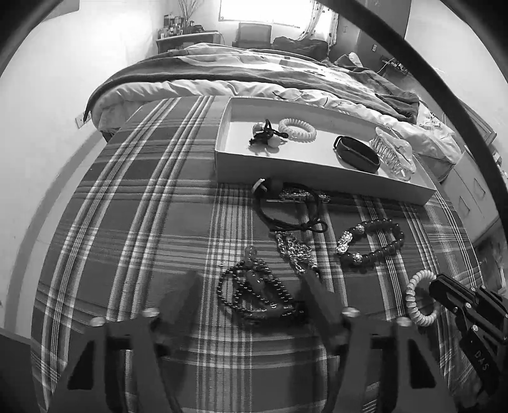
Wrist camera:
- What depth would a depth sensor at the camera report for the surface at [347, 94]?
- 676 mm
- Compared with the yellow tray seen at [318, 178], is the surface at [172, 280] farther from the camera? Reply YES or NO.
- NO
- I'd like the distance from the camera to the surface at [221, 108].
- 278 mm
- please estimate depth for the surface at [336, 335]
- 66 mm
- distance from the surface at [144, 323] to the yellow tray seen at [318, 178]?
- 168 mm
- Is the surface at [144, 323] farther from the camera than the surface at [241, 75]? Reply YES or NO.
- NO
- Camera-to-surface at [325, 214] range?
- 167 mm
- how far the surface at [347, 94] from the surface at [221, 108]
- 750 mm
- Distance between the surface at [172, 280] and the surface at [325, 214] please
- 137 mm
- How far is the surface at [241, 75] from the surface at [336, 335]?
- 756 mm
